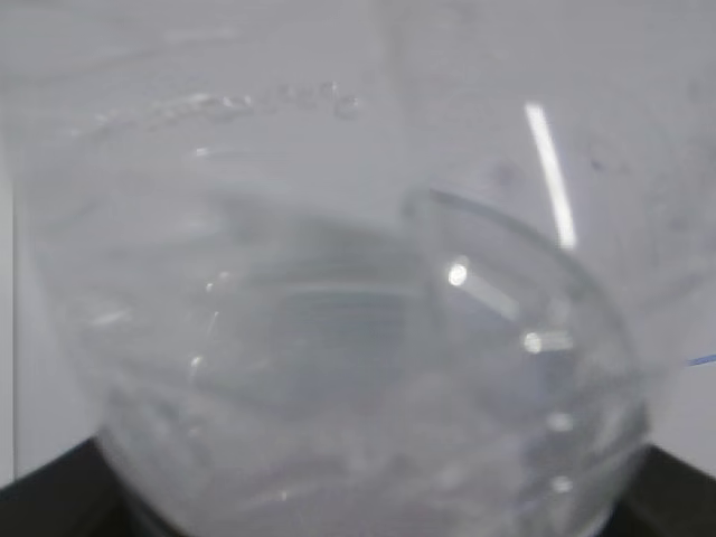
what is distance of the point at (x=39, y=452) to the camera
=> The depth is 43.7cm.
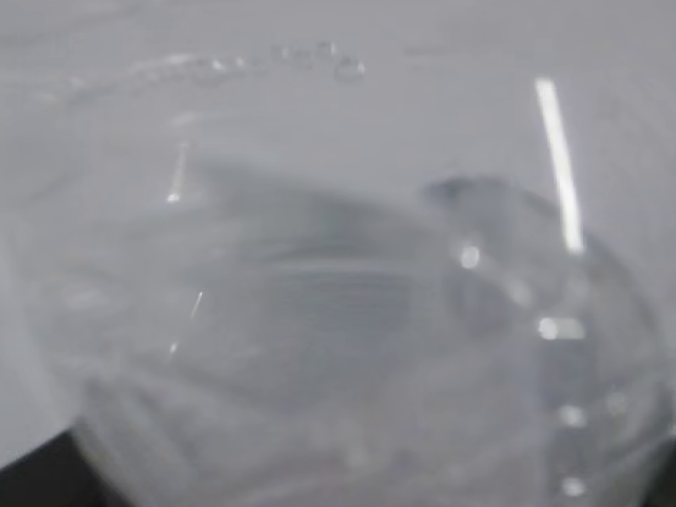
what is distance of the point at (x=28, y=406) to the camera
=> The depth is 43.9cm.
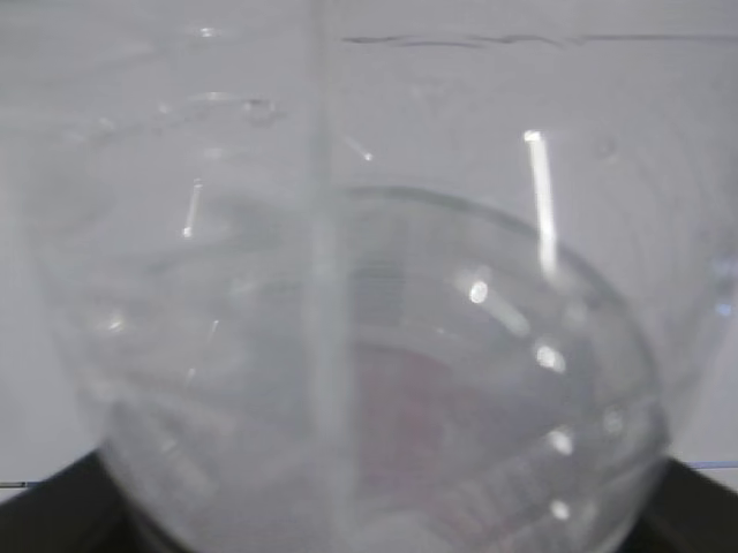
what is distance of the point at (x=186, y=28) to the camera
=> The depth is 41.7cm.
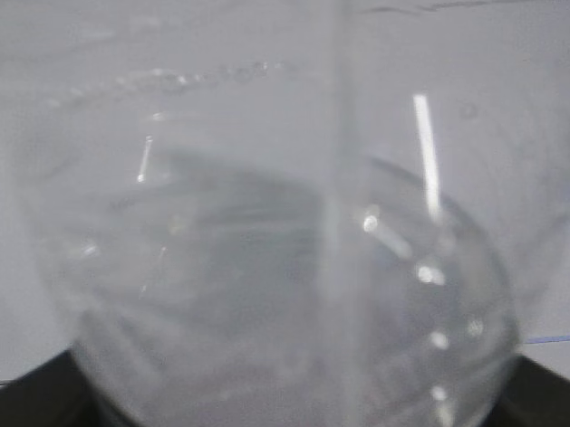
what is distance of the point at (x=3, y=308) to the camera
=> The depth is 42.0cm.
